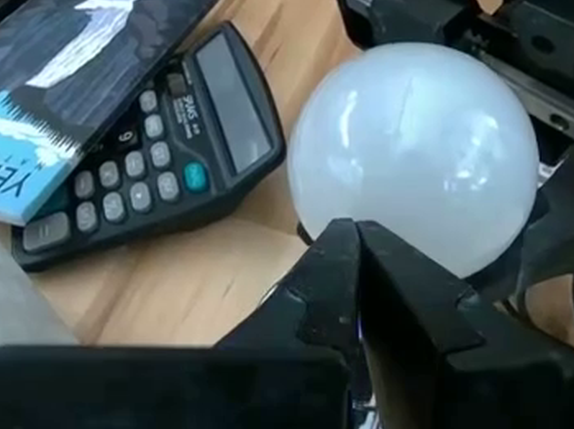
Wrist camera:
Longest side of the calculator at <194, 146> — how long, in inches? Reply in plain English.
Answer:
The overall length of the calculator at <194, 146> works out to 5.0in.
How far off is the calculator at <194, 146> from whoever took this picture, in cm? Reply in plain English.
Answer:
Measured from the camera, the calculator at <194, 146> is 27.2cm away.
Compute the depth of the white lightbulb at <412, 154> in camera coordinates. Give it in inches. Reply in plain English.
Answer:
Seen from the camera, the white lightbulb at <412, 154> lies at a depth of 4.6in.
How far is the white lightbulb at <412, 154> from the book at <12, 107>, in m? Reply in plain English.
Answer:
The 3D distance between the white lightbulb at <412, 154> and the book at <12, 107> comes to 0.258m.
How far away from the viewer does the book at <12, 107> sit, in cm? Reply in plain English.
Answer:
From the viewpoint of this photo, the book at <12, 107> is 29.6cm away.
